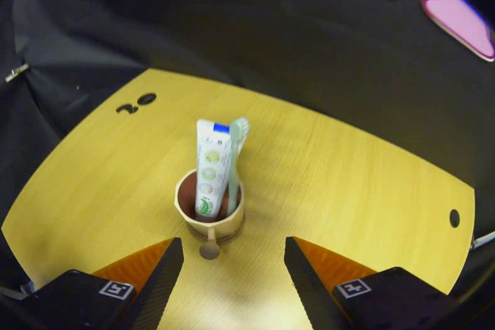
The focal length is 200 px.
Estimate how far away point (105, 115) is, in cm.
45.4
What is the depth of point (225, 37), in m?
0.327
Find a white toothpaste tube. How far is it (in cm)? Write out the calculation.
Location: (212, 156)
Endpoints: (196, 170), (229, 171)
Apparent size = √((229 - 196)² + (171 - 170)²) = 33 px
Physical size ≈ 3.1 cm
Depth = focal length · physical size / apparent size = 200 · 3.1 / 33 = 18.8 cm
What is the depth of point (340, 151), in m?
0.358
